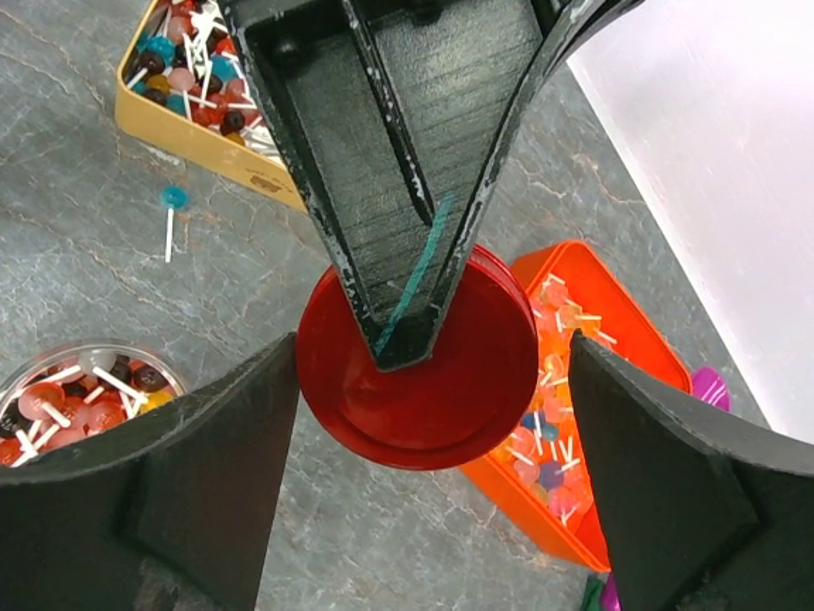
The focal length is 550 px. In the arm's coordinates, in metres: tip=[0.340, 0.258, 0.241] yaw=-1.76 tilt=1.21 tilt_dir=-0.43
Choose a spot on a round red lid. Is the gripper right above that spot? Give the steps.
Round red lid: pixel (435, 413)
Where the gripper would land: (434, 349)
Offset right in the image ≈ -0.002 m
Offset up in the image ≈ -0.017 m
Image right, in the arm's axes = (cos(yaw), sin(yaw)) = (cos(-1.76), sin(-1.76)) = (-0.188, -0.982)
Image up, in the arm's axes = (-sin(yaw), cos(yaw)) = (0.982, -0.188)
Move = offset right · image right + offset up · image up = -0.002 · (-0.188, -0.982) + (-0.017) · (0.982, -0.188) = (-0.016, 0.005) m
Goal = tip + move = (0.340, 0.258) + (-0.016, 0.005) = (0.324, 0.263) m
Length of the move = √((-0.016)² + 0.005²) = 0.017 m
Lined up (within 0.02 m)? 0.017 < 0.02, so yes
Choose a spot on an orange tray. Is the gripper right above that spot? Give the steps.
Orange tray: pixel (571, 260)
Where the gripper would land: (434, 349)
Offset right in the image ≈ 0.248 m
Offset up in the image ≈ 0.112 m
Image right, in the arm's axes = (cos(yaw), sin(yaw)) = (cos(-1.76), sin(-1.76)) = (-0.188, -0.982)
Image up, in the arm's axes = (-sin(yaw), cos(yaw)) = (0.982, -0.188)
Move = offset right · image right + offset up · image up = 0.248 · (-0.188, -0.982) + 0.112 · (0.982, -0.188) = (0.063, -0.265) m
Goal = tip + move = (0.340, 0.258) + (0.063, -0.265) = (0.403, -0.007) m
Length of the move = √(0.063² + (-0.265)²) = 0.272 m
Lined up (within 0.02 m)? 0.272 ≥ 0.02, so no
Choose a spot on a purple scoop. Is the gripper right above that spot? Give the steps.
Purple scoop: pixel (708, 385)
Where the gripper would land: (434, 349)
Offset right in the image ≈ 0.402 m
Offset up in the image ≈ 0.014 m (measured parallel to the ground, though from here the point appears below the landing spot)
Image right, in the arm's axes = (cos(yaw), sin(yaw)) = (cos(-1.76), sin(-1.76)) = (-0.188, -0.982)
Image up, in the arm's axes = (-sin(yaw), cos(yaw)) = (0.982, -0.188)
Move = offset right · image right + offset up · image up = 0.402 · (-0.188, -0.982) + 0.014 · (0.982, -0.188) = (-0.062, -0.397) m
Goal = tip + move = (0.340, 0.258) + (-0.062, -0.397) = (0.278, -0.139) m
Length of the move = √((-0.062)² + (-0.397)²) = 0.402 m
Lined up (within 0.02 m)? 0.402 ≥ 0.02, so no
